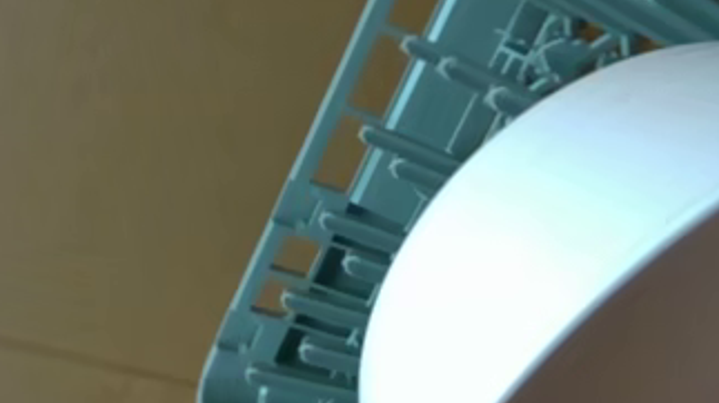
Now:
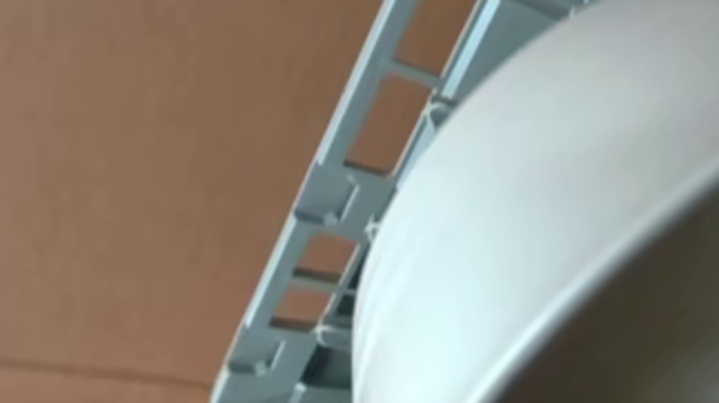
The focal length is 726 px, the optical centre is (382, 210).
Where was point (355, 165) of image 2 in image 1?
[318, 183]
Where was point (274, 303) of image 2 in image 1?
[255, 292]
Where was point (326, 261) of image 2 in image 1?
[294, 260]
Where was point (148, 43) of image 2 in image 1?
[172, 96]
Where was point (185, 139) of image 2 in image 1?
[196, 172]
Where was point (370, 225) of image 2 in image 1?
[330, 232]
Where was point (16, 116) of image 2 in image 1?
[70, 147]
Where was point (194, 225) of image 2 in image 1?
[199, 243]
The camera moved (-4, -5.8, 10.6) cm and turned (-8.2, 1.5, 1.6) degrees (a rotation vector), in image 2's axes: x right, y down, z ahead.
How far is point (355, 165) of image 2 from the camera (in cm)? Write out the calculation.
Same point in image 1: (318, 183)
Lens distortion: small
With the camera's turn undone = (318, 183) rotated by (8.2, -1.5, -1.6) degrees = (295, 80)
Disparity in y = 80 − 165 = -85 px
Pixels from centre = 80 − 210 = -130 px
Depth = (focal length × move down − pixels from centre × move ahead) ÷ disparity = (726 × (-5.8) − (-130) × 10.6) ÷ (-85) = (-4210.8 − (-1378)) ÷ (-85) = -2832.8 ÷ (-85) = 33.3 cm
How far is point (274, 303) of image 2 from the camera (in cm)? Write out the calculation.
Same point in image 1: (255, 292)
Lens distortion: small
With the camera's turn undone = (255, 292) rotated by (8.2, -1.5, -1.6) degrees = (237, 192)
Disparity in y = 192 − 303 = -111 px
Pixels from centre = 192 − 210 = -18 px
Depth = (focal length × move down − pixels from centre × move ahead) ÷ disparity = (726 × (-5.8) − (-18) × 10.6) ÷ (-111) = (-4210.8 − (-190.8)) ÷ (-111) = -4020 ÷ (-111) = 36.2 cm
